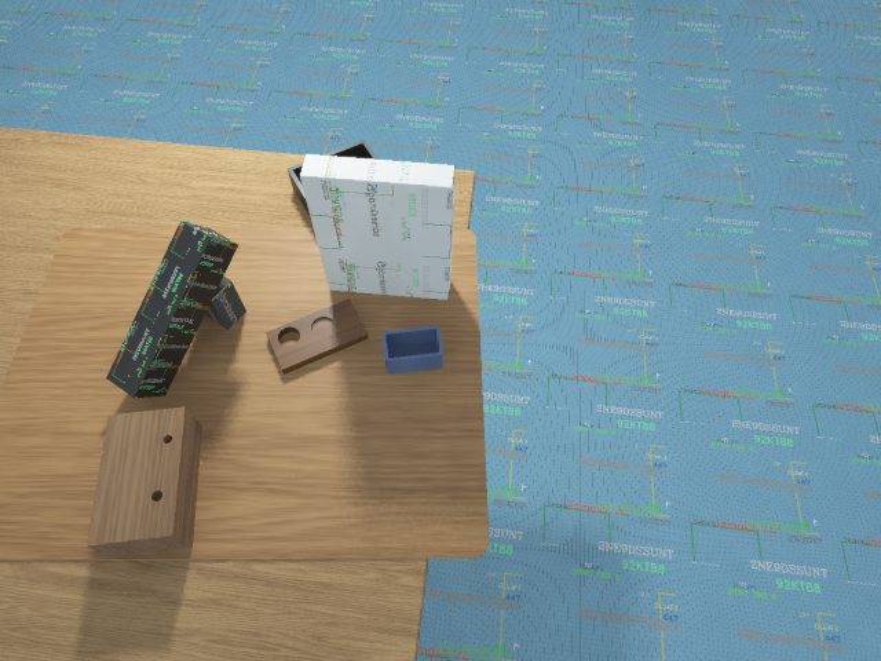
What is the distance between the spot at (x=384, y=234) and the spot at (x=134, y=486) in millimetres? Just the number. 370
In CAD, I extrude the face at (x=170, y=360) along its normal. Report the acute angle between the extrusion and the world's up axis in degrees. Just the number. 90
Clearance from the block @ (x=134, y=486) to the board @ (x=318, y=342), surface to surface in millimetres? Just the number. 108
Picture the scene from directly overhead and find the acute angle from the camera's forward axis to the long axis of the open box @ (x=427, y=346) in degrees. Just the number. 81
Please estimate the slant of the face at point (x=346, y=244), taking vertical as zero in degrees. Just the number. 0
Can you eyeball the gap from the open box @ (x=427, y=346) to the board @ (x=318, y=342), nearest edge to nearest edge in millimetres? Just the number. 25
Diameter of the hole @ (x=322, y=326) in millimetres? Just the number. 29
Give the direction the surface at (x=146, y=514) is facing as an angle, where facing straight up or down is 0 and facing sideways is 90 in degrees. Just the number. 0
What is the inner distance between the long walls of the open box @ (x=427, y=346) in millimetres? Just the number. 33
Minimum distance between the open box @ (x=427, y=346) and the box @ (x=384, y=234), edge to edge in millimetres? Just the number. 62
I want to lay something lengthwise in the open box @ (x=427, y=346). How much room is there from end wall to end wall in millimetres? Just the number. 62
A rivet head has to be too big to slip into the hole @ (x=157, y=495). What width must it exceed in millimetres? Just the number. 11
